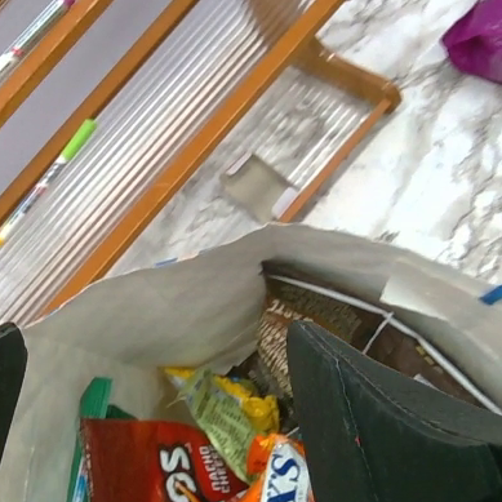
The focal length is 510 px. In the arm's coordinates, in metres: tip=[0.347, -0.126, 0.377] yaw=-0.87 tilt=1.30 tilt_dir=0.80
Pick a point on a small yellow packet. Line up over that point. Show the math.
Small yellow packet: pixel (261, 412)
Going straight down, the gripper lands at: (309, 434)
Offset right in the image ≈ -0.032 m
Offset up in the image ≈ 0.015 m
Image right, in the arm's axes = (cos(yaw), sin(yaw)) = (cos(-0.87), sin(-0.87)) = (0.645, -0.764)
Image up, in the arm's axes = (-sin(yaw), cos(yaw)) = (0.764, 0.645)
Move = offset right × image right + offset up × image up = -0.032 × (0.645, -0.764) + 0.015 × (0.764, 0.645) = (-0.009, 0.034) m
New position = tip + move = (0.347, -0.126) + (-0.009, 0.034) = (0.338, -0.092) m
Length of the move = √((-0.009)² + 0.034²) = 0.035 m
Lined up already (within 0.02 m)? 0.035 ≥ 0.02, so no
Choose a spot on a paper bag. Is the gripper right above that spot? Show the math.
Paper bag: pixel (190, 311)
Going straight down, the gripper lands at: (309, 434)
Offset right in the image ≈ -0.047 m
Offset up in the image ≈ 0.066 m
Image right, in the arm's axes = (cos(yaw), sin(yaw)) = (cos(-0.87), sin(-0.87)) = (0.645, -0.764)
Image up, in the arm's axes = (-sin(yaw), cos(yaw)) = (0.764, 0.645)
Move = offset right × image right + offset up × image up = -0.047 × (0.645, -0.764) + 0.066 × (0.764, 0.645) = (0.020, 0.078) m
New position = tip + move = (0.347, -0.126) + (0.020, 0.078) = (0.367, -0.048) m
Length of the move = √(0.020² + 0.078²) = 0.081 m
Lined up (within 0.02 m)? 0.081 ≥ 0.02, so no
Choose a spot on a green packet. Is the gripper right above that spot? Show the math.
Green packet: pixel (94, 405)
Going straight down, the gripper lands at: (309, 434)
Offset right in the image ≈ -0.114 m
Offset up in the image ≈ 0.007 m
Image right, in the arm's axes = (cos(yaw), sin(yaw)) = (cos(-0.87), sin(-0.87)) = (0.645, -0.764)
Image up, in the arm's axes = (-sin(yaw), cos(yaw)) = (0.764, 0.645)
Move = offset right × image right + offset up × image up = -0.114 × (0.645, -0.764) + 0.007 × (0.764, 0.645) = (-0.068, 0.092) m
New position = tip + move = (0.347, -0.126) + (-0.068, 0.092) = (0.279, -0.034) m
Length of the move = √((-0.068)² + 0.092²) = 0.114 m
Lined up (within 0.02 m)? 0.114 ≥ 0.02, so no
